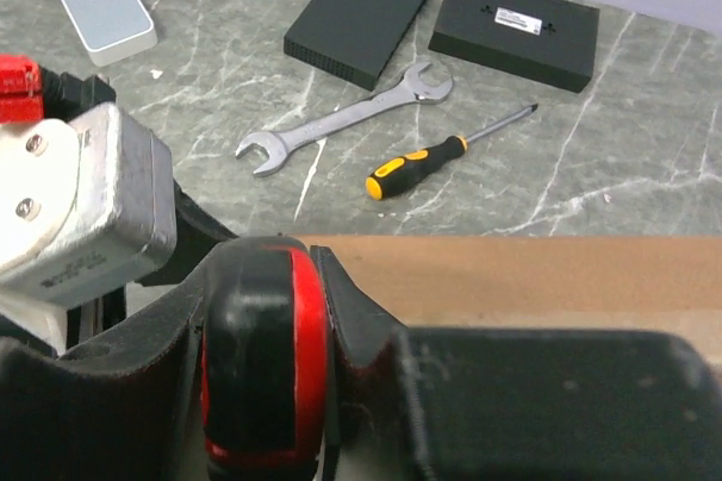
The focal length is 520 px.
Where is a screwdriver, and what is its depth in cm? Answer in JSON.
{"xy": [397, 176], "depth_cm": 43.4}
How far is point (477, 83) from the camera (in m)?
0.52
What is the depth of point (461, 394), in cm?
3.2
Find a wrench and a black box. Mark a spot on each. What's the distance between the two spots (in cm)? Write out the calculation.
Wrench: at (278, 142), depth: about 46.8 cm
Black box: at (512, 29), depth: about 52.0 cm
Gap in the image plane: about 26.4 cm
Depth gap = 52.0 - 46.8 = 5.2 cm
Total distance = sqrt(gap in the image plane^2 + depth gap^2) = sqrt(26.4^2 + 5.2^2) = 26.9 cm
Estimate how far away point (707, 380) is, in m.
0.03
